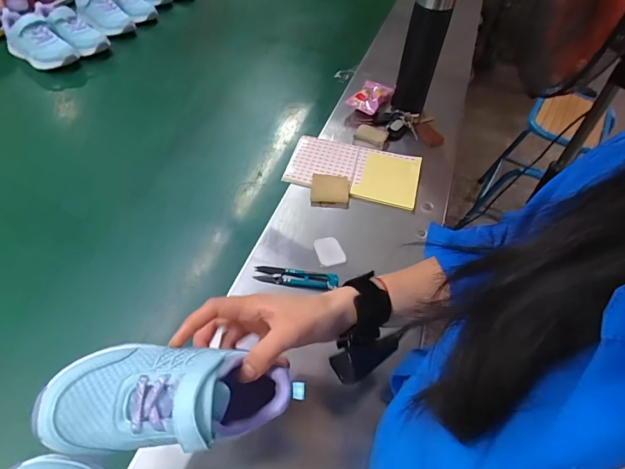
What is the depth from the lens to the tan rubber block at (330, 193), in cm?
62.6
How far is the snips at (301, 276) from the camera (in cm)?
51.8
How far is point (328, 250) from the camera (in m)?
0.552
